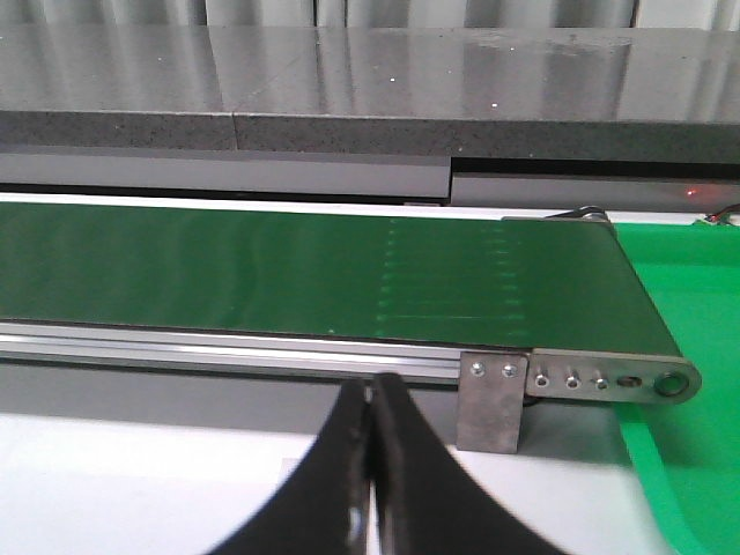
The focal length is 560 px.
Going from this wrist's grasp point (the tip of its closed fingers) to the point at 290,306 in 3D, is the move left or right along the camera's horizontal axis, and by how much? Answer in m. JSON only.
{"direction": "left", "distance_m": 0.048}

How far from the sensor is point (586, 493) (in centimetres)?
29.3

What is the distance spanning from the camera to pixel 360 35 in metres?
1.044

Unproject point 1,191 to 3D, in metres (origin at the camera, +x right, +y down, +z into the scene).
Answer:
(-0.434, -0.086, 0.665)

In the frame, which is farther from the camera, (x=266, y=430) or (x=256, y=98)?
(x=256, y=98)

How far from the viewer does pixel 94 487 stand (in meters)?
0.303

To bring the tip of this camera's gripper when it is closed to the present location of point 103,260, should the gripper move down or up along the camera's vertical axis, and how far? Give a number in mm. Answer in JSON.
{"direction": "up", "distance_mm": 35}

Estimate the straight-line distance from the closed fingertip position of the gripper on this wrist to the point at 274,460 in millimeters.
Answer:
222

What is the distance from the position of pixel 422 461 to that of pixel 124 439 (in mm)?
303

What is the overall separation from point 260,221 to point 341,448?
349 millimetres

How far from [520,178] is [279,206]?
25.6 cm

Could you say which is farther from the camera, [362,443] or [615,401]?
[615,401]

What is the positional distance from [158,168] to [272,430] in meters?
0.399

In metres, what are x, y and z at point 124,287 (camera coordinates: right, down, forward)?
(-0.151, 0.013, 0.345)

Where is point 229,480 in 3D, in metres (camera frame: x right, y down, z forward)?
(-0.078, 0.115, 0.306)

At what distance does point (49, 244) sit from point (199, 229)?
0.327 feet

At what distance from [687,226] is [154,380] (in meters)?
0.438

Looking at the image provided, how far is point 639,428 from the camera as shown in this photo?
0.287 meters

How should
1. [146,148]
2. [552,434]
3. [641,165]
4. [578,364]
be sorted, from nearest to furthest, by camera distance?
[578,364] < [552,434] < [641,165] < [146,148]

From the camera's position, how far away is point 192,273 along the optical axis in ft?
1.169

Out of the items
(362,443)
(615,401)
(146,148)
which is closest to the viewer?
(362,443)

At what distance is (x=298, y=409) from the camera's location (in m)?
0.351

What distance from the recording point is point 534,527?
27.7 centimetres

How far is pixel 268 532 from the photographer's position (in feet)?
0.214

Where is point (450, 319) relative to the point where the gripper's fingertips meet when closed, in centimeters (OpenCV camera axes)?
(4.1, -0.2, 19.1)

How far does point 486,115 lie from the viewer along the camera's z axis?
0.563 metres
